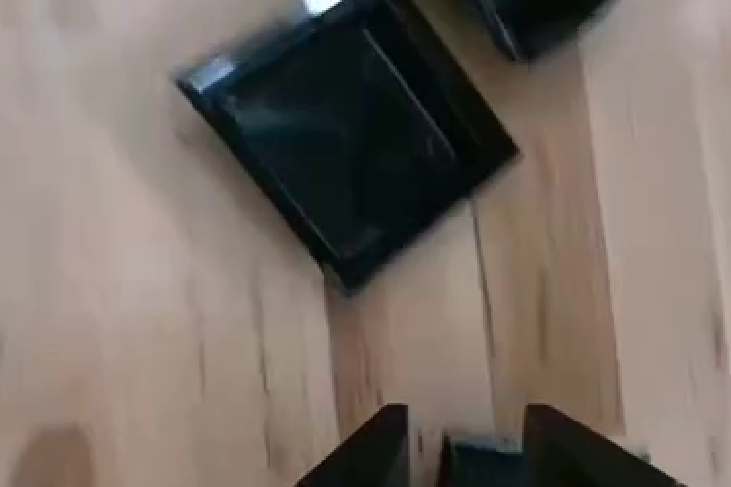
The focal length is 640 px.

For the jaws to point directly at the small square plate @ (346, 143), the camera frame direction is up.
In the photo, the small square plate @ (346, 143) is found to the left of the gripper.
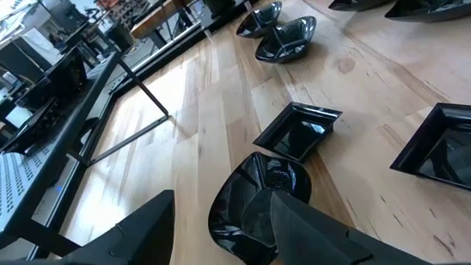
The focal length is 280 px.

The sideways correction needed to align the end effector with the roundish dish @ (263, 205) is 0.040 m to the right.
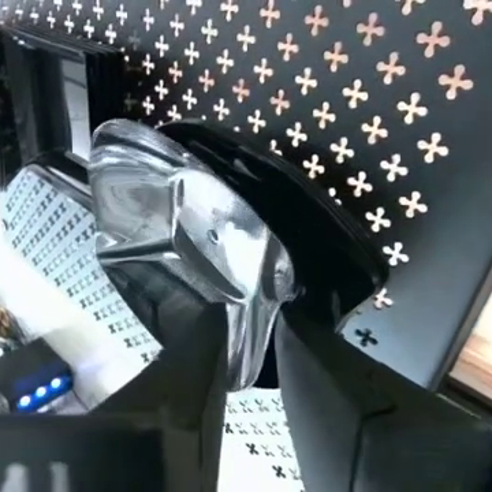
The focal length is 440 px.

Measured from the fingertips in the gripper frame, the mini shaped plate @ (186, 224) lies 0.019 m to the left, 0.020 m up and 0.020 m forward.
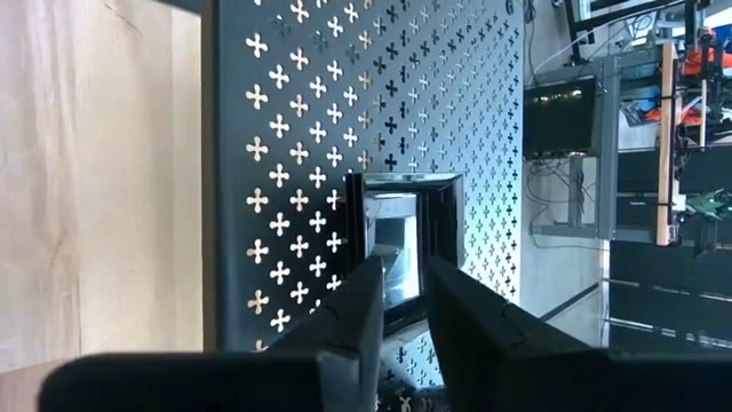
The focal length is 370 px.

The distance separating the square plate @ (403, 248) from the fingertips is 0.048 m.
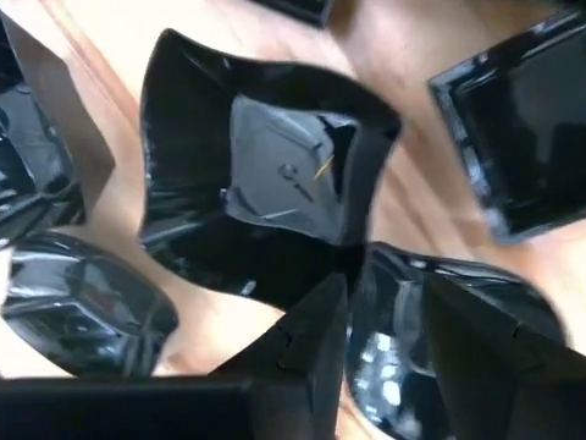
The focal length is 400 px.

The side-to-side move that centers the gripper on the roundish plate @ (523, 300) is 0.046 m to the right.
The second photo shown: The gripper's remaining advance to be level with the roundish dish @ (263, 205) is 0.110 m.
